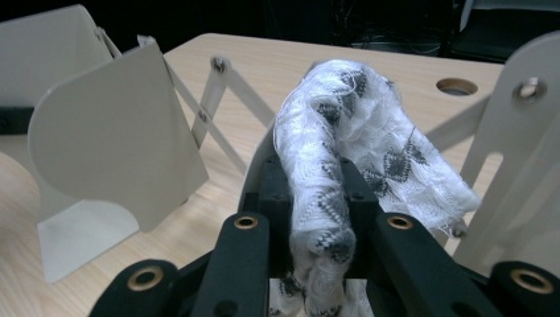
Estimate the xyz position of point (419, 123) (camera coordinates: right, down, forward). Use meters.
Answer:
(0.166, -0.041, 0.339)

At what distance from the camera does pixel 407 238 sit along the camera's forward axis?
64 mm

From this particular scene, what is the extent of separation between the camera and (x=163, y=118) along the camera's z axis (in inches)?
8.46

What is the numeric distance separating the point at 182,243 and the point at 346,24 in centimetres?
210.3

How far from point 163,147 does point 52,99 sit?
7.9cm

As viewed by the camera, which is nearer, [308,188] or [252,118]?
[308,188]

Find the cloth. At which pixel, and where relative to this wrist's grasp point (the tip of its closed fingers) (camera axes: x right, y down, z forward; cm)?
[350,124], offset (1.7, -1.9, -0.9)

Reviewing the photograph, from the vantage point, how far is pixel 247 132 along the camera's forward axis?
0.367m

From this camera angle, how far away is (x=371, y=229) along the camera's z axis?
7.5 cm

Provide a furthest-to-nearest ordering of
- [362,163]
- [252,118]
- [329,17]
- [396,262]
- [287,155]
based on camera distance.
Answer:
[329,17] → [252,118] → [362,163] → [287,155] → [396,262]

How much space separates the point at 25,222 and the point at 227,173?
8.42 inches

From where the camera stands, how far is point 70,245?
267 millimetres

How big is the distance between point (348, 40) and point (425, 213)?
206.3cm

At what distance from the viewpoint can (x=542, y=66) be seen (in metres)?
0.101

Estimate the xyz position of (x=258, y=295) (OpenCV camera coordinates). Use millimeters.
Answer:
(-4, 24, 50)

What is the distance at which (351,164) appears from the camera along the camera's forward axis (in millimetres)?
95

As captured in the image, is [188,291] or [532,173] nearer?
[188,291]

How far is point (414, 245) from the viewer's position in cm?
6.2
